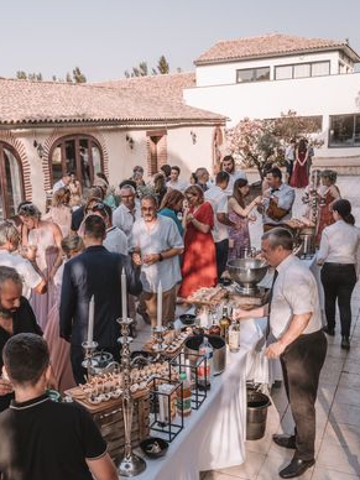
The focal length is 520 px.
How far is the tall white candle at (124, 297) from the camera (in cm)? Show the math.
Edge pixels: (124, 270), (124, 320)
Real size ≈ 30.5 cm
Size in the image = 320 - 270 = 50 px
Depth = focal length · real size / size in the image = 520 · 30.5 / 50 = 317.2 cm
